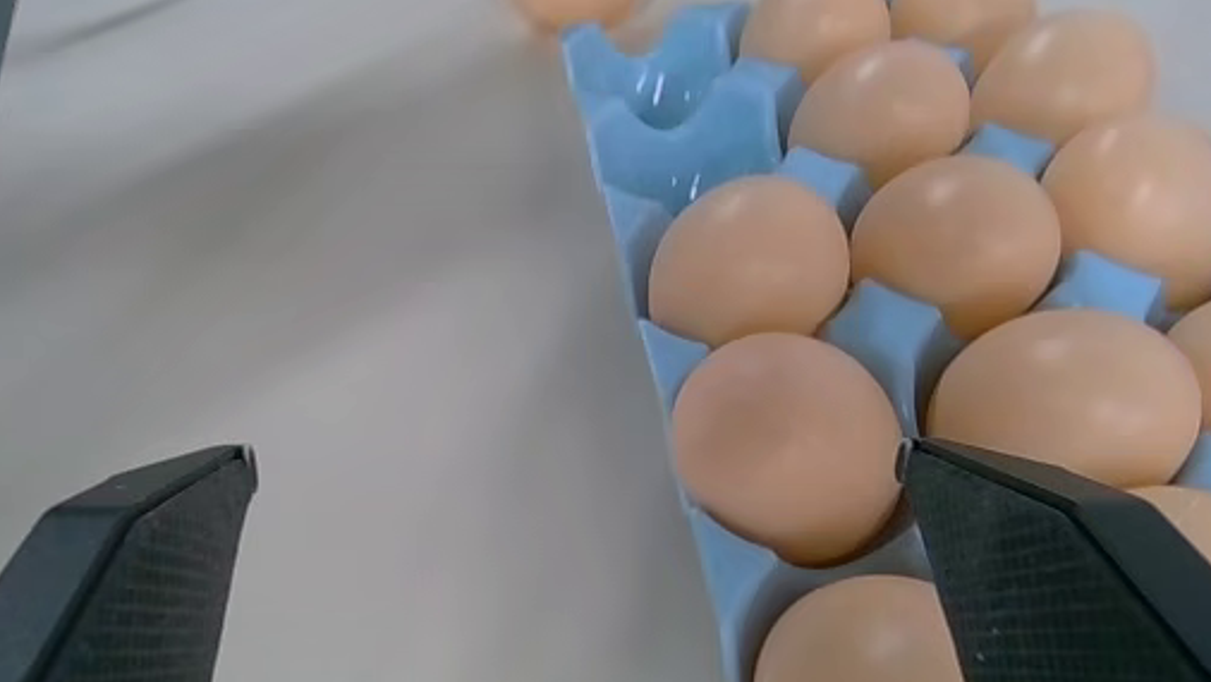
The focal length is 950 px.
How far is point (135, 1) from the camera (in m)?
0.377
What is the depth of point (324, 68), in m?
0.330
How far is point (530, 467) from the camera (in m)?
0.214
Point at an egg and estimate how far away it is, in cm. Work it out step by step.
Position in the image: (783, 431)
Edges: (682, 386), (896, 499)
Size in the image = sqrt((896 - 682)^2 + (499 - 386)^2) = 242 px
Real size: about 4.1 cm
Distance = focal length * real size / size in the image = 950 * 4.1 / 242 = 16.1 cm
